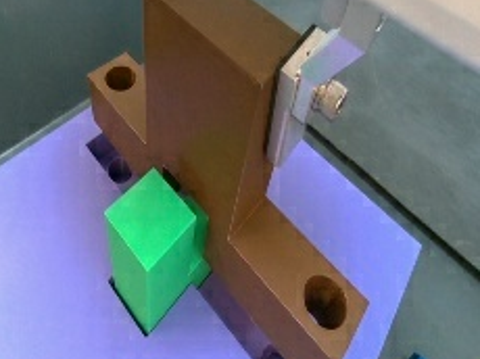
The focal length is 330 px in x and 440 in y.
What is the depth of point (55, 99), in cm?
30.8
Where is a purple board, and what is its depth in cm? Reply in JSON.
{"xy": [28, 270], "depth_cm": 18.2}
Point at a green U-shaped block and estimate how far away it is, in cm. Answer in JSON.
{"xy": [155, 236], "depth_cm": 14.4}
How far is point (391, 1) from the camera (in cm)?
6.6
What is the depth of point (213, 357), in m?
0.17
